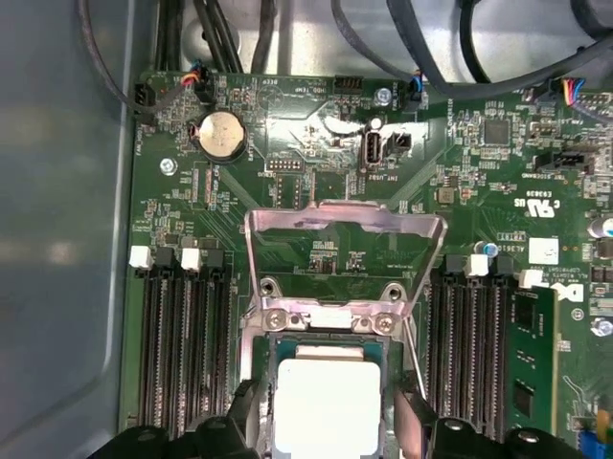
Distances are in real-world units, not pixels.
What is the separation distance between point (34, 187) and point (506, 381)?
189 millimetres

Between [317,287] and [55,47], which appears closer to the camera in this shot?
[55,47]

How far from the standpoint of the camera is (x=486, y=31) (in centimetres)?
18.5

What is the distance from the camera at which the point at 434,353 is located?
0.164m

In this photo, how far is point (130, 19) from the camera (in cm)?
16.4

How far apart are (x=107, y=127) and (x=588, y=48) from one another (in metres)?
0.201

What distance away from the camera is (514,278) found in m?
0.157

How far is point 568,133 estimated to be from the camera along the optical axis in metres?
0.170

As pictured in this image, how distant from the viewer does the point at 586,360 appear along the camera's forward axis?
16.7 cm

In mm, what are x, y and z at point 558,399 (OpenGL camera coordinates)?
(112, -73, -166)

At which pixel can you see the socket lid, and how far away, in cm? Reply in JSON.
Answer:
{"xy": [286, 222], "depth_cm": 16.8}

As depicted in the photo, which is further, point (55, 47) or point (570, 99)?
point (570, 99)

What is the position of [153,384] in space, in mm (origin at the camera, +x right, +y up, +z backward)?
(-66, -65, -164)

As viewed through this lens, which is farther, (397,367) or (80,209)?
(397,367)

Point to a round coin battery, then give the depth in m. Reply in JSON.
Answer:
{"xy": [221, 134], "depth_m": 0.165}

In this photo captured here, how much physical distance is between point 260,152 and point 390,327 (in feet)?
0.312

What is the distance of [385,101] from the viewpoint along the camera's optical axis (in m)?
0.170

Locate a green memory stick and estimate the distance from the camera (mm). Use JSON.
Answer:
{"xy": [533, 354], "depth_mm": 144}

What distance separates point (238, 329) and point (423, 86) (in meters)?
0.137

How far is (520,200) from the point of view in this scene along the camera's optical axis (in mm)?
169
